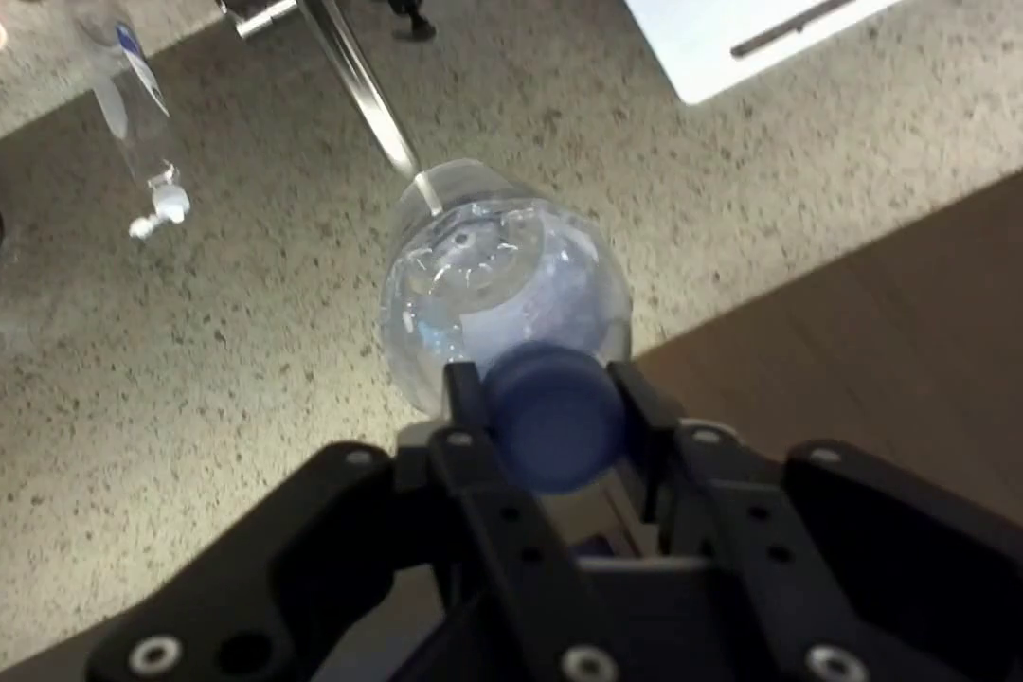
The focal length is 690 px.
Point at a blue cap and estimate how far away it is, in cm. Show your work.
Position in the image: (553, 399)
Endpoints: (542, 343), (573, 490)
Span in the image = √((573 − 542)² + (490 − 343)²) = 150 px
Physical span ≈ 3.3 cm
Distance from the camera = focal length × physical span ÷ span in the image = 690 × 3.3 ÷ 150 = 15.2 cm
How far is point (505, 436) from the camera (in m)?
0.15
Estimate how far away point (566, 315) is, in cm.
17.4
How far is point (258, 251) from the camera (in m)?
1.19
